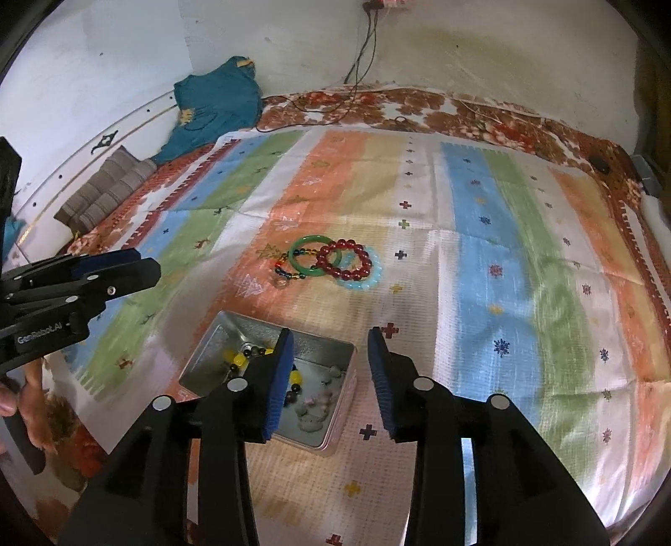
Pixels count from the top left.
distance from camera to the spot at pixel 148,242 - 43 centimeters
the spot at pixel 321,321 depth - 29 centimeters
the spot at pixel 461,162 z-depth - 50 centimeters
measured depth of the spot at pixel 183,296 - 33 centimeters
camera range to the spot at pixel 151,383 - 24 centimeters
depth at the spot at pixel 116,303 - 33 centimeters
